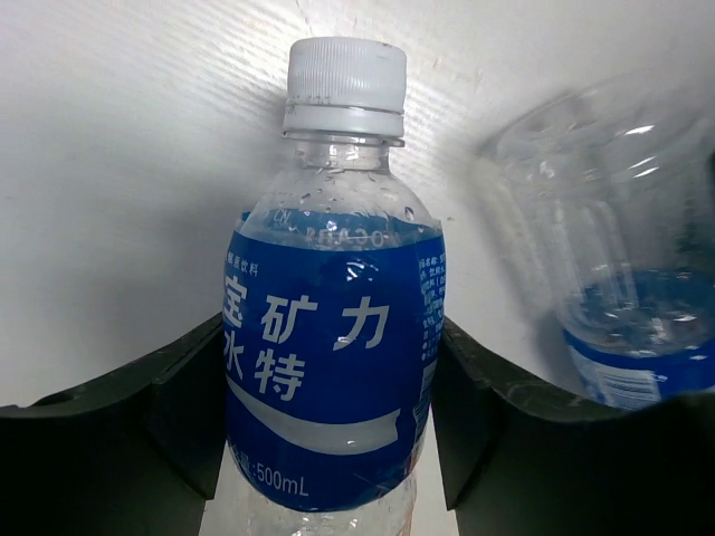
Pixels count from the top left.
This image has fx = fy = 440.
Prompt: How far back from the lens is the point at [508, 147]? Roughly is fine.
Response: Maybe 19 cm.

Prompt: How far back from the lens is the point at [360, 304]? Roughly is fine.
Response: Maybe 10 cm.

Prompt: How far back from the lens is the point at [484, 238]? Roughly is fine.
Response: Maybe 20 cm.

Prompt: How far back from the lens is the point at [36, 355]? Roughly is fine.
Response: Maybe 17 cm.

